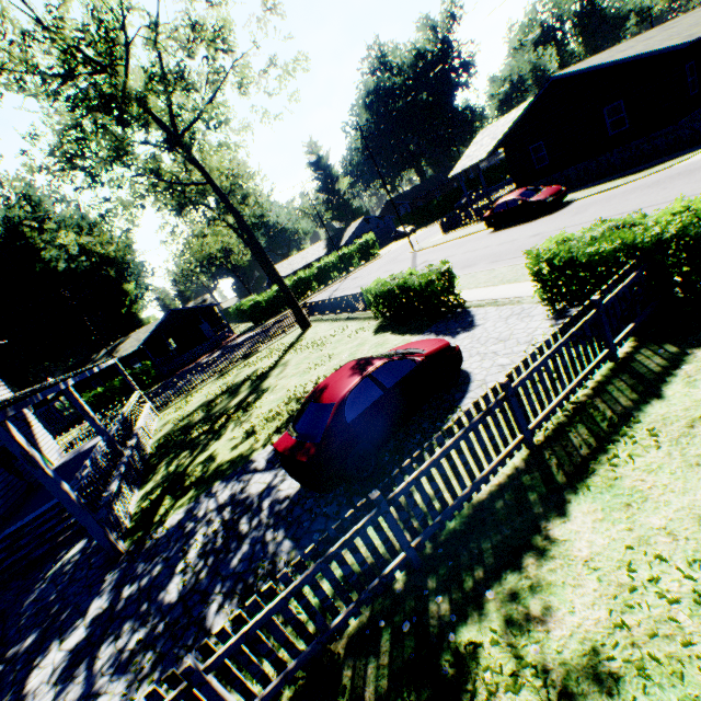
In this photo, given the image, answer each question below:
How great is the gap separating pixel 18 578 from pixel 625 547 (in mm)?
15369

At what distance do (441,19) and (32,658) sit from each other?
85.7 m

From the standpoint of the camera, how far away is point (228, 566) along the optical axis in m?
6.46

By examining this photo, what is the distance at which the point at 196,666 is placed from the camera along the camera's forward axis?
3.51 m

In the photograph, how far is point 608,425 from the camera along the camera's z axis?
5.12 meters

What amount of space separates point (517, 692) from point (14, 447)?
33.1ft

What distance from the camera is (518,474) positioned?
517 centimetres

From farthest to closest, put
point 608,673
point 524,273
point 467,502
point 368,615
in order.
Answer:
1. point 524,273
2. point 467,502
3. point 368,615
4. point 608,673

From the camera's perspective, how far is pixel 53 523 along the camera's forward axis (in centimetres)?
1134

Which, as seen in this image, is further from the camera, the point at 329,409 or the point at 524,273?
the point at 524,273

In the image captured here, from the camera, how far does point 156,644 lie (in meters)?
5.61

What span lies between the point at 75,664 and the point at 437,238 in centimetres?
3429

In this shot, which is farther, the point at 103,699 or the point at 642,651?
the point at 103,699

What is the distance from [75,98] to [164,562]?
20.4 metres

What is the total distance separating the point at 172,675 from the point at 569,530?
4523 millimetres

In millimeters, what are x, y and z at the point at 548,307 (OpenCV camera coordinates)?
(5376, -1177, 9531)

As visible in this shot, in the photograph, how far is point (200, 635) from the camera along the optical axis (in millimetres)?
5359

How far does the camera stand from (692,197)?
37.7ft

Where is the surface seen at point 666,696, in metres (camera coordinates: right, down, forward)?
(2.44, 2.67, 2.71)

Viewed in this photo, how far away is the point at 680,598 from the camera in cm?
315

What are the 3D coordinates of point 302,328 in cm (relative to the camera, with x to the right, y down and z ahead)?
(-332, -157, 2444)

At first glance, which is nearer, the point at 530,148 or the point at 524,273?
the point at 524,273

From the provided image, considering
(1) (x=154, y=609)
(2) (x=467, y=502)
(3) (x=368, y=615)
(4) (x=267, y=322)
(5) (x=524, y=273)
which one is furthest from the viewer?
(4) (x=267, y=322)
